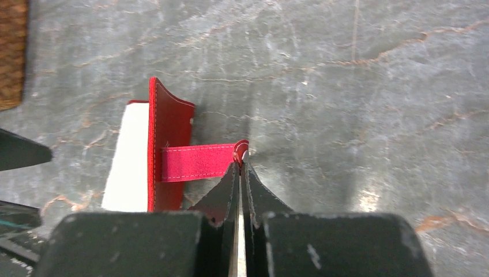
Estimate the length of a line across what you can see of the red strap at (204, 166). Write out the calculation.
True size ≈ 2.1 cm
Edges: (203, 145), (206, 178)
Size in the image = √((206 − 203)² + (178 − 145)²) = 33 px
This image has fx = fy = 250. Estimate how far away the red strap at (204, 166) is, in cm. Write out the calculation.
Distance from the camera = focal length × true size ÷ size in the image = 250 × 2.1 ÷ 33 = 15.9 cm
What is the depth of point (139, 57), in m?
0.256
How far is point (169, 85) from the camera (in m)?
0.238
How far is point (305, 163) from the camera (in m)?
0.185
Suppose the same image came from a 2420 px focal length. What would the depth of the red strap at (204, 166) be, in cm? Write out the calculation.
Distance from the camera = focal length × true size ÷ size in the image = 2420 × 2.1 ÷ 33 = 154.0 cm
